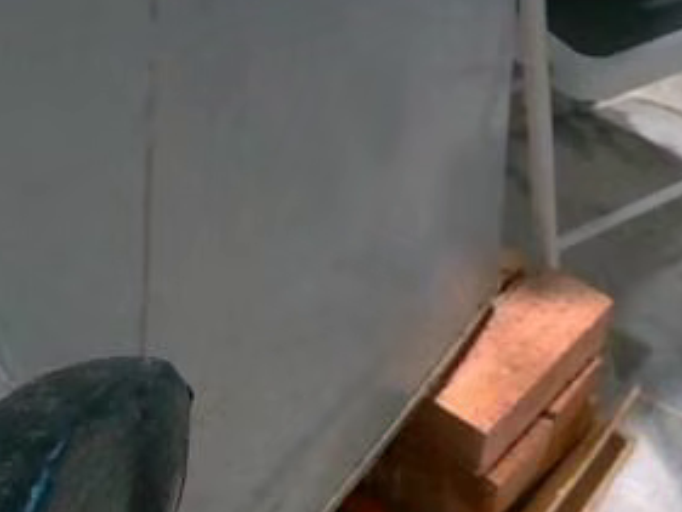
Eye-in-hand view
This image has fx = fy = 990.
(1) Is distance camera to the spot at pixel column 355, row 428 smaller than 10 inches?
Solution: No
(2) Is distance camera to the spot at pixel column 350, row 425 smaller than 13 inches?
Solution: No
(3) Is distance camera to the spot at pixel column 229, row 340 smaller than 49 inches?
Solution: Yes
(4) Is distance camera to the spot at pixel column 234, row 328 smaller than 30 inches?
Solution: Yes
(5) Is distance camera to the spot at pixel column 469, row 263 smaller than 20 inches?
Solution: No
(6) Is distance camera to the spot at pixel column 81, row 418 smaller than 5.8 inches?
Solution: Yes
